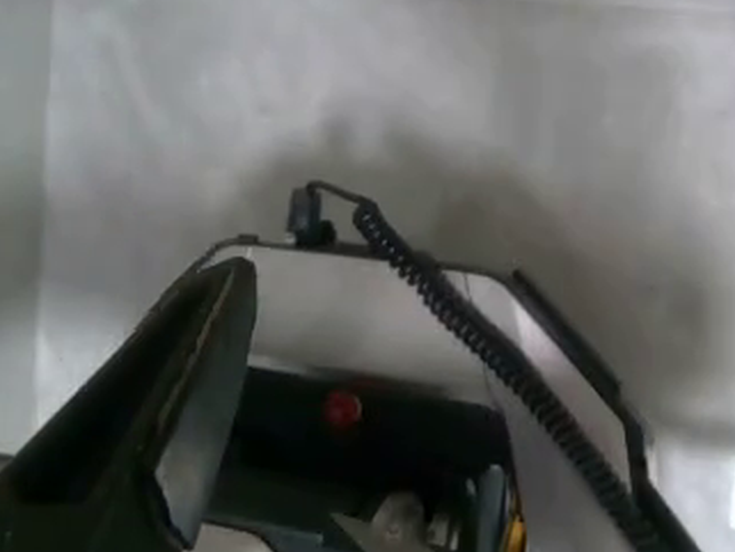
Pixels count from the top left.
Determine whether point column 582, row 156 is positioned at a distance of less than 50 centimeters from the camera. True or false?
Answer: False.
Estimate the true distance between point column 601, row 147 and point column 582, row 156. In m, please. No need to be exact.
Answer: Roughly 0.02 meters.
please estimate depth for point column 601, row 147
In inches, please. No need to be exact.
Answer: Roughly 29 inches.
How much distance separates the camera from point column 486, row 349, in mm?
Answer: Roughly 537 millimeters.
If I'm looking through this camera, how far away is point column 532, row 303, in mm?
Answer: Roughly 537 millimeters.
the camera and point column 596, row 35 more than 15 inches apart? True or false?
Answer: True.
